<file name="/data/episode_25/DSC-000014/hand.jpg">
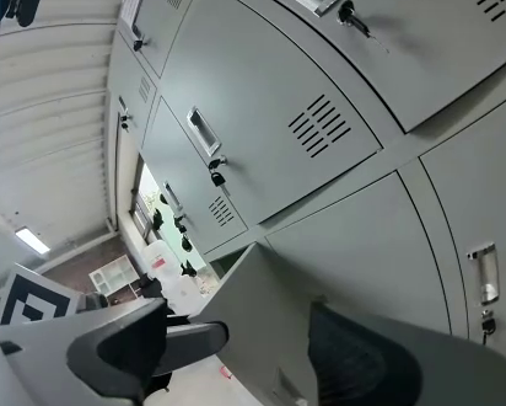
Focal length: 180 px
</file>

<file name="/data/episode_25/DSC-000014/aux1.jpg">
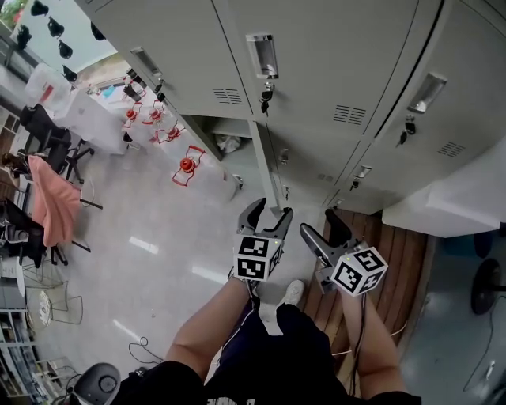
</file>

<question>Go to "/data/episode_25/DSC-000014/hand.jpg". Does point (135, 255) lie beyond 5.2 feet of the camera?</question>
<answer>Yep</answer>
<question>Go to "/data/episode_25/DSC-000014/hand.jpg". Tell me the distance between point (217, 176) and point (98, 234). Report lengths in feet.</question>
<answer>~16.2 feet</answer>
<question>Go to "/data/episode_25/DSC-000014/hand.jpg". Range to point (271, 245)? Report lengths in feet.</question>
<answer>~1.2 feet</answer>
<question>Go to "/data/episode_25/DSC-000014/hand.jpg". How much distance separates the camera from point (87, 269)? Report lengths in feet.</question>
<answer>~10.5 feet</answer>
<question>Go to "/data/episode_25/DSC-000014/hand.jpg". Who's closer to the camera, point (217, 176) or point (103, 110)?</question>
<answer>Point (217, 176)</answer>
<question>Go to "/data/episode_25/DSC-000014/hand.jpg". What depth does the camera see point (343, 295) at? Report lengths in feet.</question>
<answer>~1.0 feet</answer>
